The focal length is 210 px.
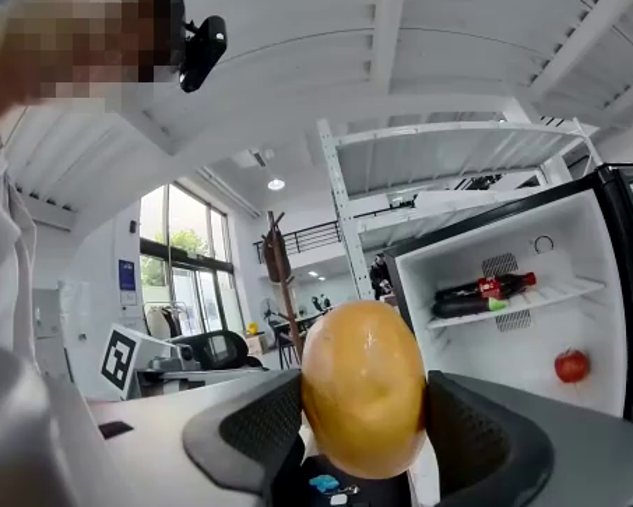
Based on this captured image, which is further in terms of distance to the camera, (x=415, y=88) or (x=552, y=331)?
(x=415, y=88)

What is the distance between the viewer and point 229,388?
0.07 meters

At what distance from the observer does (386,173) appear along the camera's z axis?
49.00 inches

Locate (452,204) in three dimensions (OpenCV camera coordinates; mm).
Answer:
(556, -216, 758)

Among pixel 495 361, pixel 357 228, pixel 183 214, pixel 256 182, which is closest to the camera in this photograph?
pixel 495 361

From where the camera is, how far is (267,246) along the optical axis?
3.691 feet

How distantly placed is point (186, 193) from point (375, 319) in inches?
241.52

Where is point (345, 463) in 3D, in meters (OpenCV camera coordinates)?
(0.008, 0.095, 0.071)

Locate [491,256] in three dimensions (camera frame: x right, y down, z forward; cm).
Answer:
(43.0, 0.2, 41.4)

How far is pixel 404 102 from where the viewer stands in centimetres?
150.4

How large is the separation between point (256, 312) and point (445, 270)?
21.115ft

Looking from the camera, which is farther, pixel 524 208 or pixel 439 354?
pixel 439 354

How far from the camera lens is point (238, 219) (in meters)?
6.81

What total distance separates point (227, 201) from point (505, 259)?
267.60 inches

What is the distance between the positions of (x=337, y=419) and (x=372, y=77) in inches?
83.37

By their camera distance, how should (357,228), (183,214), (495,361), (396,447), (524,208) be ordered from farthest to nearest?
(183,214), (357,228), (495,361), (524,208), (396,447)

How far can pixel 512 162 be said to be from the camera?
116.9 cm

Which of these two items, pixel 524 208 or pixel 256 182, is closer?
pixel 524 208

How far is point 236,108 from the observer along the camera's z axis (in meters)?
1.64

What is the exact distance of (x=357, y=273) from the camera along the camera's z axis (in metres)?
0.77

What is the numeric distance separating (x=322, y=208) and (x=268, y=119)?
5.09 m

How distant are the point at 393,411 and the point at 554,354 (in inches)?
23.48

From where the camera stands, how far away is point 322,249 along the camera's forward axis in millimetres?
6651
